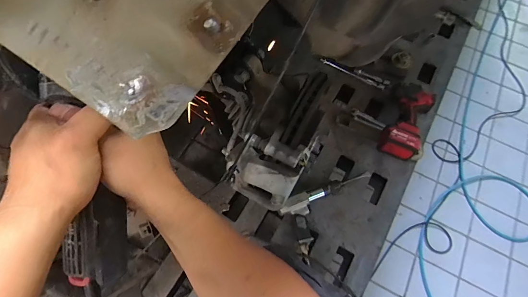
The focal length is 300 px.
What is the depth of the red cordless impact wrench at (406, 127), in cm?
106.3
